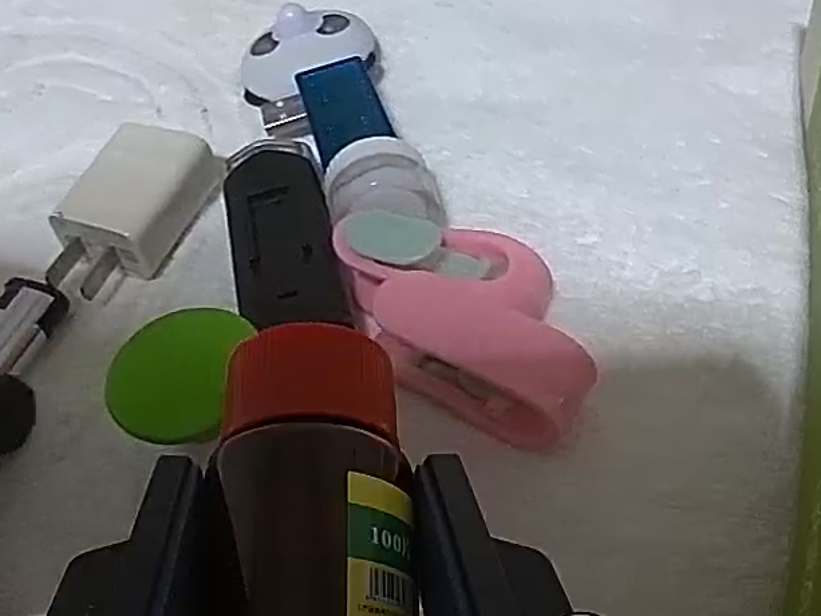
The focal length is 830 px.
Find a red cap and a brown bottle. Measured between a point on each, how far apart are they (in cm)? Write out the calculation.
Red cap: pixel (292, 370), depth ≈ 11.5 cm
Brown bottle: pixel (307, 539), depth ≈ 9.8 cm
Difference across the image ≈ 1.9 cm
Depth difference = 11.5 - 9.8 = 1.7 cm
Total distance = sqrt(difference across the image^2 + depth difference^2) = sqrt(1.9^2 + 1.7^2) = 2.5 cm
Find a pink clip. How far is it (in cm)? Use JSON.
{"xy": [472, 346], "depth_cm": 16.0}
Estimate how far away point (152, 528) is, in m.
0.095
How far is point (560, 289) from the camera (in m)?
0.191
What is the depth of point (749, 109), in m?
0.219
